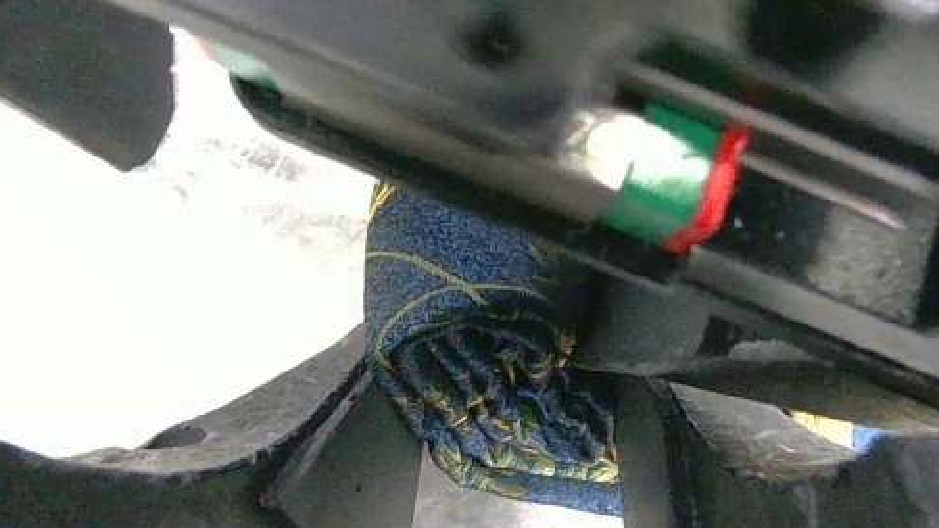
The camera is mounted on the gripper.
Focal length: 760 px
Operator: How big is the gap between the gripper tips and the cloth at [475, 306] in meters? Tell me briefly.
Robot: Right now, the cloth at [475, 306] is 0.056 m from the gripper tips.
